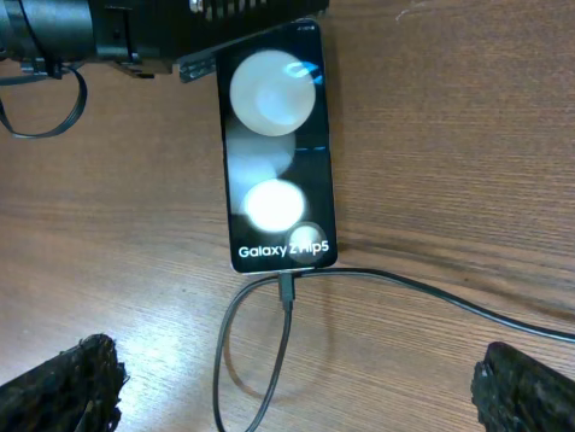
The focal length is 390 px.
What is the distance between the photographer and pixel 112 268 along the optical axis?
0.38m

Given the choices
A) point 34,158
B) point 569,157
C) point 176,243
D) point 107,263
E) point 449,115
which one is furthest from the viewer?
point 34,158

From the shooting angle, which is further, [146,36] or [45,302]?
[45,302]

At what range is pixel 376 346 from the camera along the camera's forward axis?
25.4 cm

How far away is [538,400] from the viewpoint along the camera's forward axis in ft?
0.23

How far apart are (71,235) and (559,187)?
427mm

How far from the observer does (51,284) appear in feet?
1.43

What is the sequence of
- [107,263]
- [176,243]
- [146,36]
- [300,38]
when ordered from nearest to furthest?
[146,36] < [300,38] < [176,243] < [107,263]

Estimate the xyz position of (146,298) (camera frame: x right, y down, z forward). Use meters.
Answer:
(-0.128, 0.075, 0.361)

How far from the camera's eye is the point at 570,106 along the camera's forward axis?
196mm

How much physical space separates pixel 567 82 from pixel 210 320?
0.952ft

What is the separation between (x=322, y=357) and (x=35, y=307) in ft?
1.18

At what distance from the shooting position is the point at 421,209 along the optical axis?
23.6 centimetres

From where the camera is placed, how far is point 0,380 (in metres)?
0.50

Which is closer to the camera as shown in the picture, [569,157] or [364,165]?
[569,157]

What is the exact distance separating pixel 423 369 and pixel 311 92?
190 millimetres

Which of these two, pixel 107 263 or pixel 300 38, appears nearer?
pixel 300 38

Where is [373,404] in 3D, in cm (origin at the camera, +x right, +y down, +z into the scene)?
(5.7, 12.5, 25.7)

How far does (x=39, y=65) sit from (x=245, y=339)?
0.730 ft

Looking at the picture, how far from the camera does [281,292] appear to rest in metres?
0.27

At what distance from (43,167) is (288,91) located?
0.32 metres

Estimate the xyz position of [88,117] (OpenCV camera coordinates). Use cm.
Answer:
(-19.6, -9.7, 39.2)

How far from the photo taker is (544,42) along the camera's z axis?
0.20m
